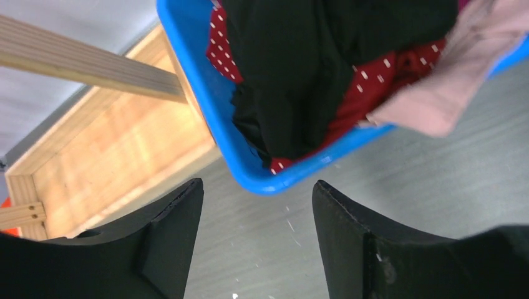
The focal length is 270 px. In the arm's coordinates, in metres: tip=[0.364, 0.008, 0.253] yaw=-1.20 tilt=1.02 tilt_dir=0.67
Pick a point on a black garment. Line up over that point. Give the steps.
Black garment: at (299, 69)
Going straight down, the gripper lands at: (334, 178)
Error right in the picture ≈ 0.012 m (measured in the arm's xy plane; from this camera angle, the point appears left of the landing spot)
Error up in the picture ≈ 0.082 m
Picture right, in the arm's axes = (cos(yaw), sin(yaw)) = (cos(-1.20), sin(-1.20)) = (0.362, -0.932)
Picture up, in the arm's axes = (-sin(yaw), cos(yaw)) = (0.932, 0.362)
Move = error right · picture right + error up · picture up = 0.012 · (0.362, -0.932) + 0.082 · (0.932, 0.362) = (0.081, 0.018) m
Goal = tip + move = (0.364, 0.008) + (0.081, 0.018) = (0.445, 0.026) m
Length of the move = √(0.081² + 0.018²) = 0.083 m
Already lined up (within 0.02 m)? 0.083 ≥ 0.02, so no
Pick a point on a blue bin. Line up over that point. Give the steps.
Blue bin: at (193, 69)
Going straight down, the gripper lands at: (334, 178)
Error right in the picture ≈ -0.136 m
Error up in the picture ≈ 0.129 m
Picture right, in the arm's axes = (cos(yaw), sin(yaw)) = (cos(-1.20), sin(-1.20)) = (0.362, -0.932)
Picture up, in the arm's axes = (-sin(yaw), cos(yaw)) = (0.932, 0.362)
Move = error right · picture right + error up · picture up = -0.136 · (0.362, -0.932) + 0.129 · (0.932, 0.362) = (0.071, 0.173) m
Goal = tip + move = (0.364, 0.008) + (0.071, 0.173) = (0.435, 0.181) m
Length of the move = √(0.071² + 0.173²) = 0.187 m
Already lined up (within 0.02 m)? 0.187 ≥ 0.02, so no
